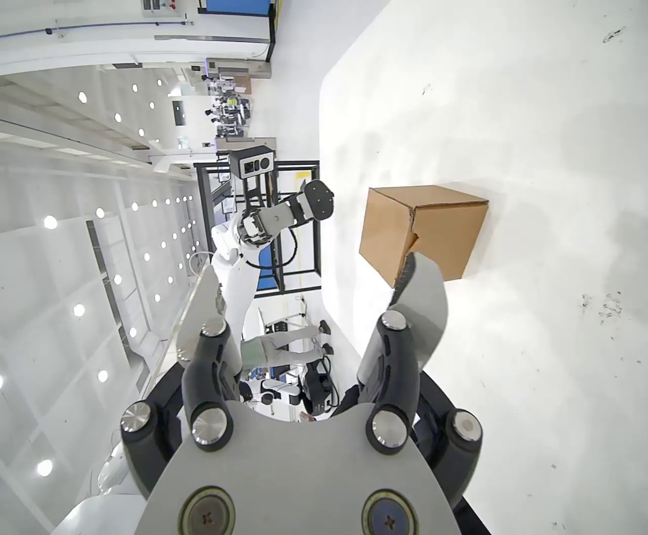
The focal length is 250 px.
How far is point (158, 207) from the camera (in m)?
5.434
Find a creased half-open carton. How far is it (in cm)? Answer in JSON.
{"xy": [437, 222], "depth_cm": 21.1}
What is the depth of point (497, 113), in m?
0.192
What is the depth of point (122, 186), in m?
4.543
